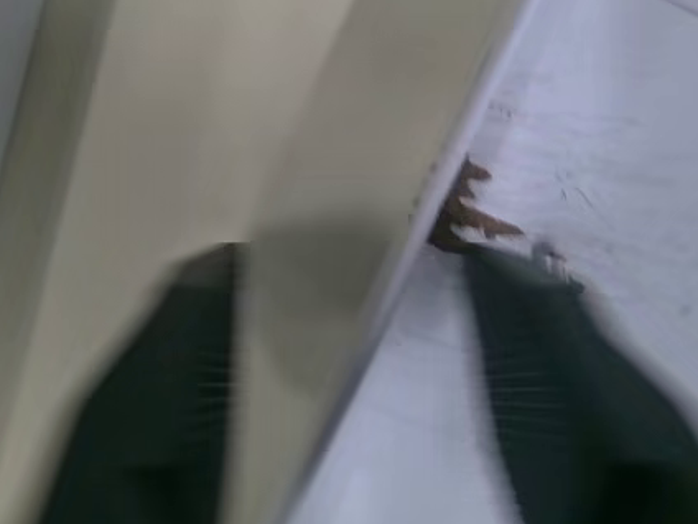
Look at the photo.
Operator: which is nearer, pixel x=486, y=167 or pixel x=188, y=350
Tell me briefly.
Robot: Weighing pixel x=486, y=167 against pixel x=188, y=350 for camera distance, the nearer is pixel x=188, y=350.
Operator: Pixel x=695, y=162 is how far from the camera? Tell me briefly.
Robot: Pixel x=695, y=162 has a depth from the camera of 11.3 centimeters.
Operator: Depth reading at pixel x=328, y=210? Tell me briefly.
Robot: Seen from the camera, pixel x=328, y=210 lies at a depth of 10.5 centimeters.
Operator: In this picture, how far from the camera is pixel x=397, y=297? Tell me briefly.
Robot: Measured from the camera, pixel x=397, y=297 is 10.6 centimeters away.
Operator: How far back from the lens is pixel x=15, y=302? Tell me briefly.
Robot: From the lens, pixel x=15, y=302 is about 10.5 centimeters away.
